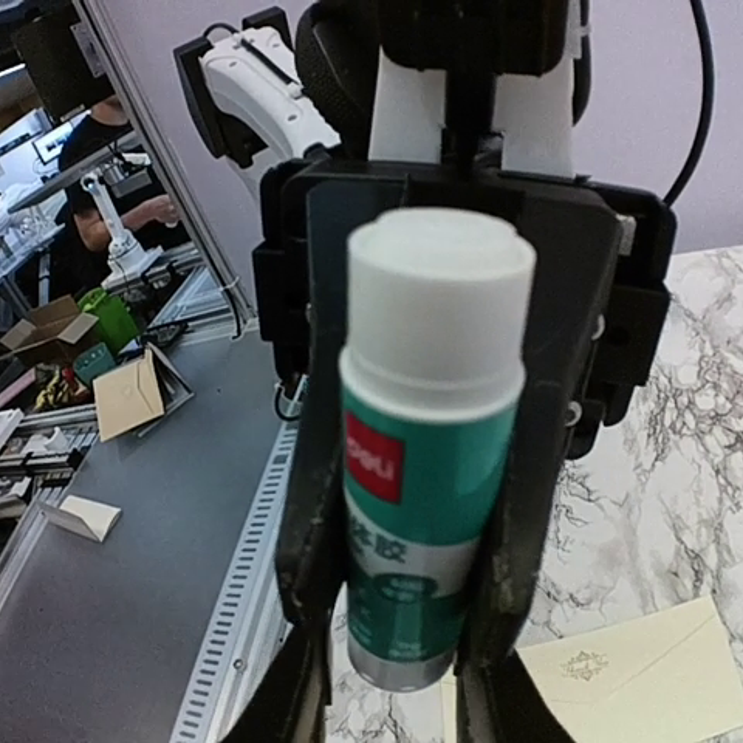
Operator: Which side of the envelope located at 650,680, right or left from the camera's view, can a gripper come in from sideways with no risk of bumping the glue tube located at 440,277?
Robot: right
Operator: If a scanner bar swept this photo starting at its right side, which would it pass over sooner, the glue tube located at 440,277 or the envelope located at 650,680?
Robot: the envelope
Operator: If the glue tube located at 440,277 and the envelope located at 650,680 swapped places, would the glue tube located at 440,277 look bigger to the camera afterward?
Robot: no
